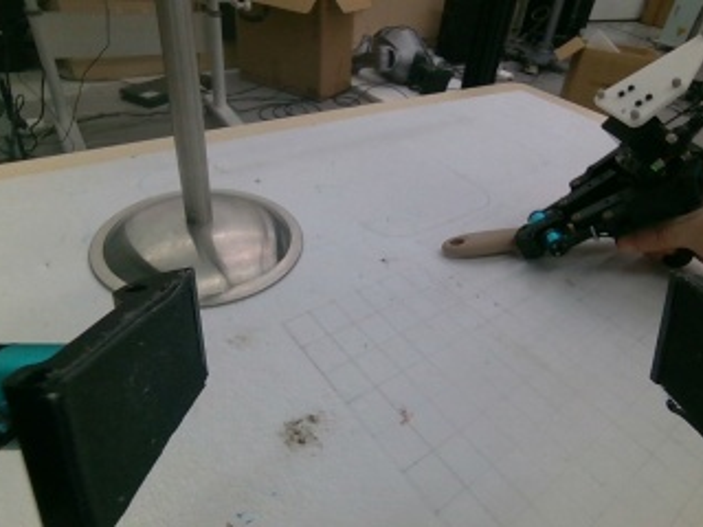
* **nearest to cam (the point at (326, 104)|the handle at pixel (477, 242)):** The handle at pixel (477, 242)
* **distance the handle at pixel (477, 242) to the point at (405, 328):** 10.8 centimetres
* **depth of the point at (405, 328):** 31.1 centimetres
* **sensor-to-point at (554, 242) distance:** 35.1 centimetres
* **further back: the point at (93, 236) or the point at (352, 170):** The point at (352, 170)
